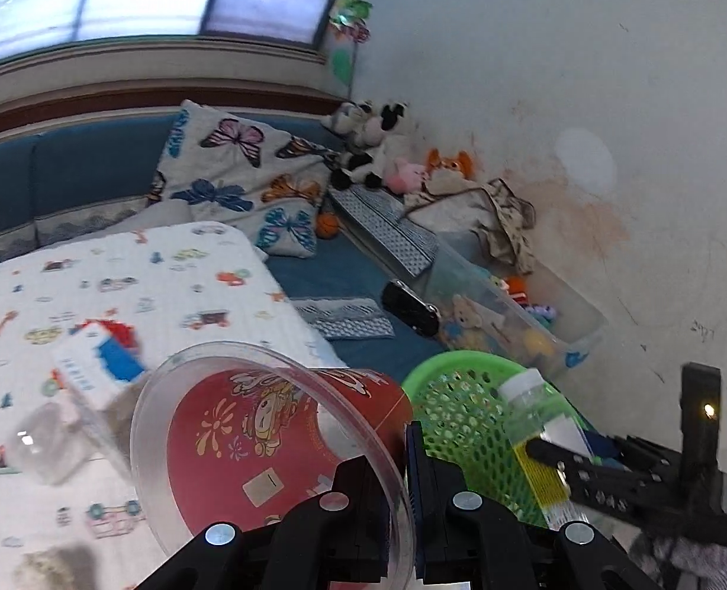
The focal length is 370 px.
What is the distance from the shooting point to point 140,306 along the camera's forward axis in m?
0.353

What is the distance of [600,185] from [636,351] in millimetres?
442

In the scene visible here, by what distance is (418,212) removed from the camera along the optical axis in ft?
3.516

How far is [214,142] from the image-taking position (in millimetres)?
987

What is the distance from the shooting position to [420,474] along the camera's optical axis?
0.281 ft

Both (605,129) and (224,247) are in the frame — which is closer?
(224,247)

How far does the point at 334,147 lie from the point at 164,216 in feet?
2.238

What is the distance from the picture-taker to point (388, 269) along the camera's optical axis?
112.9 centimetres

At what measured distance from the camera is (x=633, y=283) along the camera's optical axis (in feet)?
2.390

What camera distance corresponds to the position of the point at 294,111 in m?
1.437

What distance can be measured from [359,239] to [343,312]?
390 mm

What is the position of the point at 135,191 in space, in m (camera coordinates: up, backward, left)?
(0.350, -0.968, 0.728)

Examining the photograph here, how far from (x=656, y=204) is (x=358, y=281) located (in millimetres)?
855

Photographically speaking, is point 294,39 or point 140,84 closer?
point 140,84

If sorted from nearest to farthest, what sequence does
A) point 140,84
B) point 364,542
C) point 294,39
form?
point 364,542 < point 140,84 < point 294,39

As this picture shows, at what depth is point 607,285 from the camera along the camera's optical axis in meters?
0.791

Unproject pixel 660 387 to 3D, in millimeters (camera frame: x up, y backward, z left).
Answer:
(-210, -670, -744)

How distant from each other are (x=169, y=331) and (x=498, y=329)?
658 mm

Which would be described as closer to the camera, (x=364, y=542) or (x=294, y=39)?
(x=364, y=542)

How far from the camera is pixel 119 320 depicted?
1.074 feet

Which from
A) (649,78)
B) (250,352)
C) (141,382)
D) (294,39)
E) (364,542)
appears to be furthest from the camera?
(294,39)

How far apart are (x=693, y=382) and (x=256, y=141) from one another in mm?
1196

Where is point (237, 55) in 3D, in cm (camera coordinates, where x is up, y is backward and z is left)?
(122.6, -147.3, 65.0)
